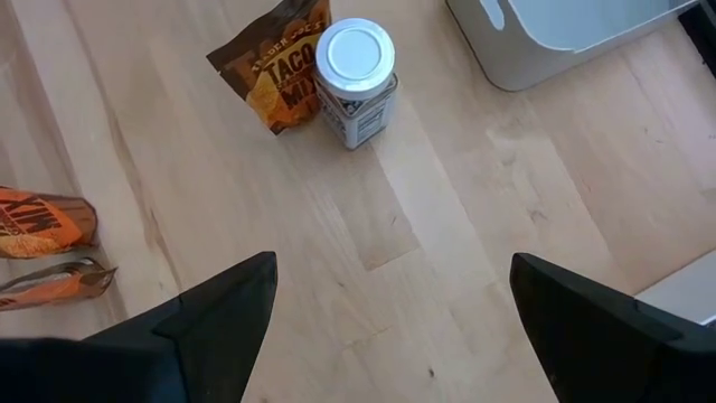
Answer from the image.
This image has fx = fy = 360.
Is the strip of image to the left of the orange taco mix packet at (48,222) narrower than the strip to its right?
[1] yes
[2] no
1

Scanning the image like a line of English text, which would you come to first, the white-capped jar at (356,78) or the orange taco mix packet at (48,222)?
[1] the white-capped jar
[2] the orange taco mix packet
2

